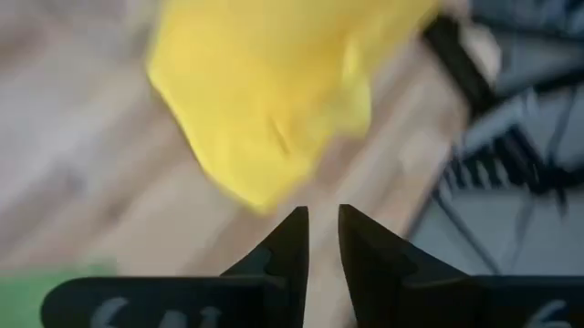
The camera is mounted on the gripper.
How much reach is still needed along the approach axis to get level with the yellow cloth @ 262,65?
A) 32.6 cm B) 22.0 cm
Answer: A
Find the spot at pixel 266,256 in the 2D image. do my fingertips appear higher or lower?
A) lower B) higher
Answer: B
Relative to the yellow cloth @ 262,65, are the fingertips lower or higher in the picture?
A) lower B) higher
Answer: A
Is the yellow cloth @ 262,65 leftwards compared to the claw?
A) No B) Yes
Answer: B
